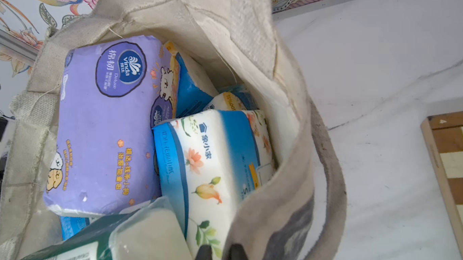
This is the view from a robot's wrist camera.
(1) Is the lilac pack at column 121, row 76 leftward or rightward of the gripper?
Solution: left
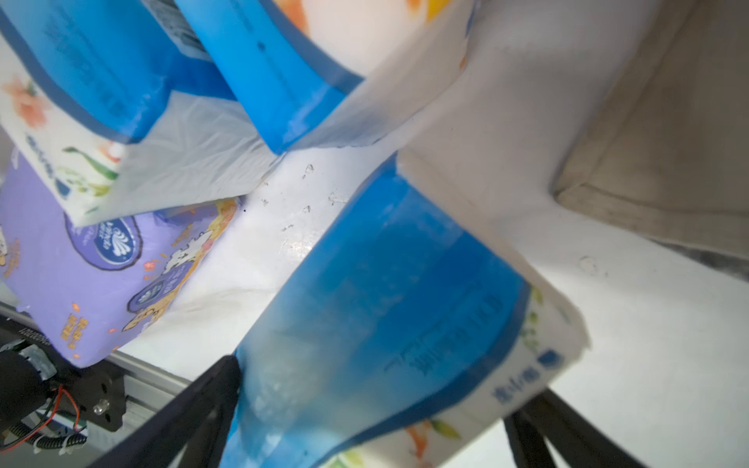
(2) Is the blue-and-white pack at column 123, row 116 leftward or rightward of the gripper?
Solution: left
